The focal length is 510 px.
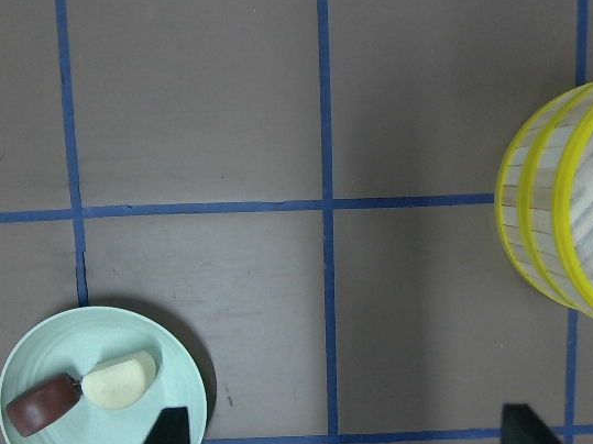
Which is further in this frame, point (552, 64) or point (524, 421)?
point (552, 64)

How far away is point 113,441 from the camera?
20.11 inches

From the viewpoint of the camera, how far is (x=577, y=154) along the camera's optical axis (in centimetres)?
36.6

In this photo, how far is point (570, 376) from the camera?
507 millimetres

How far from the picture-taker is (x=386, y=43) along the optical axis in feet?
1.572

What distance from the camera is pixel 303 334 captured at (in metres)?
0.504

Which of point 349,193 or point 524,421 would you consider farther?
point 349,193

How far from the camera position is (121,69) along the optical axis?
48.2 cm

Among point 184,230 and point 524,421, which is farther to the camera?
point 184,230

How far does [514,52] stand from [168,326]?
1.394 feet

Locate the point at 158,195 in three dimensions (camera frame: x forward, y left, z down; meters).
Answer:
(0.492, 0.132, -0.026)

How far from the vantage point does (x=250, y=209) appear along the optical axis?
493mm

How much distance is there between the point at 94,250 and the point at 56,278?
0.047 meters

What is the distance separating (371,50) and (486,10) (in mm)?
114

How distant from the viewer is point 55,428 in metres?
0.509

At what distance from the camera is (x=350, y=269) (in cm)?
49.8

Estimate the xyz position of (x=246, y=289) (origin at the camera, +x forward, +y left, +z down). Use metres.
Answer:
(0.501, 0.049, 0.067)

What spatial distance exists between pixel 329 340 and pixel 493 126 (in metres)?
0.261

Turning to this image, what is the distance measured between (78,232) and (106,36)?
186 mm

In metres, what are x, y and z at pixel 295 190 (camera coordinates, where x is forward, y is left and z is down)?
(0.492, 0.001, -0.030)

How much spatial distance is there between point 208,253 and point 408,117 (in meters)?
0.233
